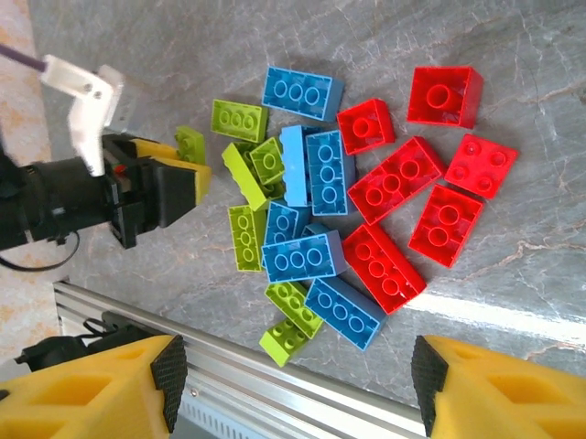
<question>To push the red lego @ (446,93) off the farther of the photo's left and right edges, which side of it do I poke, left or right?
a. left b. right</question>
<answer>b.</answer>
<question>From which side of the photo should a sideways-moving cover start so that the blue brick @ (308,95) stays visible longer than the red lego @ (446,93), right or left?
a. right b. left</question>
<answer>a.</answer>
